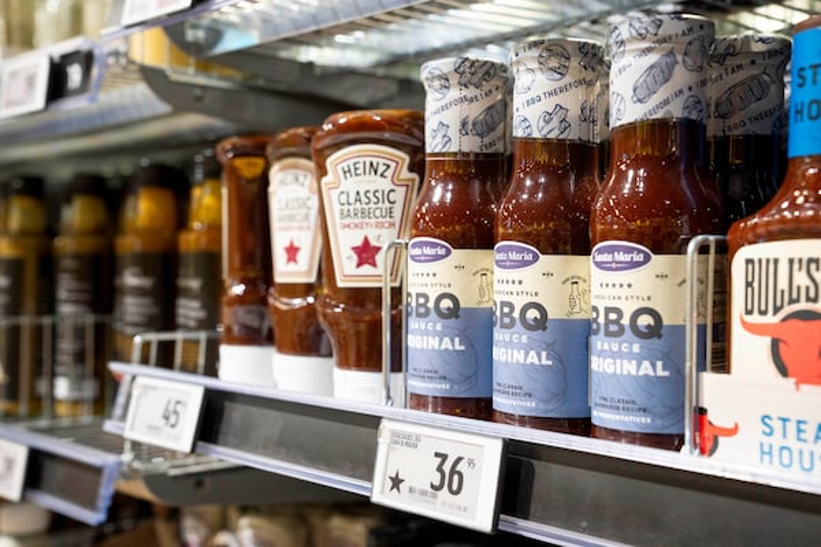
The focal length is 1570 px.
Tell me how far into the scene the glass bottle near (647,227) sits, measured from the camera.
About 71.9 centimetres

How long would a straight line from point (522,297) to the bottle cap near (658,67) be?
About 12.9 centimetres

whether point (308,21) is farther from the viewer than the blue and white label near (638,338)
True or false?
True

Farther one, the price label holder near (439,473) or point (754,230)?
The price label holder near (439,473)

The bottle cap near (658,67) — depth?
About 72.4 centimetres

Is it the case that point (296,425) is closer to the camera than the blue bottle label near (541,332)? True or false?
False

